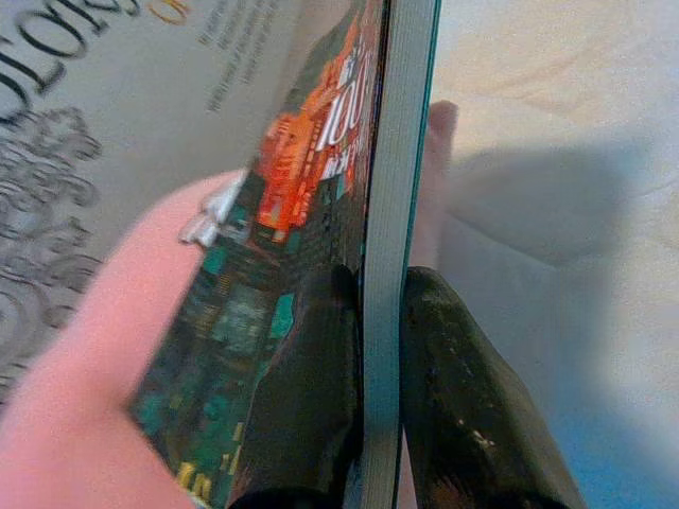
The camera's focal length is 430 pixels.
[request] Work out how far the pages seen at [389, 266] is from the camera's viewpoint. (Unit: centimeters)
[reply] 7.7 cm
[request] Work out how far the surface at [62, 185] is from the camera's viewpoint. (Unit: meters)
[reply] 0.365 m
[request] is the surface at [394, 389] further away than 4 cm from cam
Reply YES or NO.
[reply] YES
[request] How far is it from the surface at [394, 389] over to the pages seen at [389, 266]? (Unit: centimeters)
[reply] 2.2 cm
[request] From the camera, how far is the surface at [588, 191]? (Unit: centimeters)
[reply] 19.3 cm
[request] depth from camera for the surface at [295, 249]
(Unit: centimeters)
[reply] 15.4 cm
